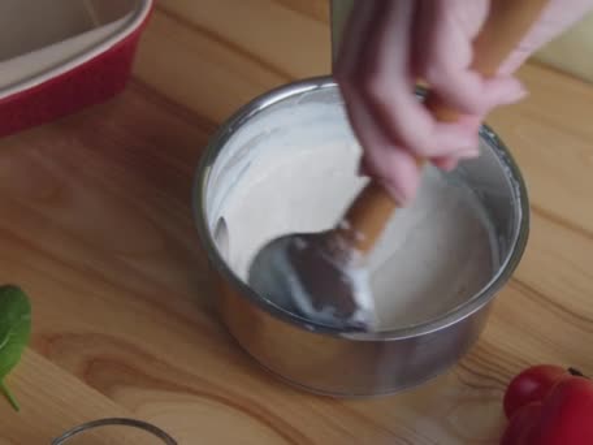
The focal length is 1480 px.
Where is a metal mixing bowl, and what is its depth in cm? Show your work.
Position in the image: (355, 348)
Edges: (202, 238), (488, 303)
Size in pixels = sqrt((488 - 202)^2 + (303 - 238)^2) = 293 px
Physical size ≈ 14.5 cm
Depth = focal length * physical size / size in pixels = 1480 * 14.5 / 293 = 73.2 cm
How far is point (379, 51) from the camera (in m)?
0.598
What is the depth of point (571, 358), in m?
0.780
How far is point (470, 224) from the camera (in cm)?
82.2
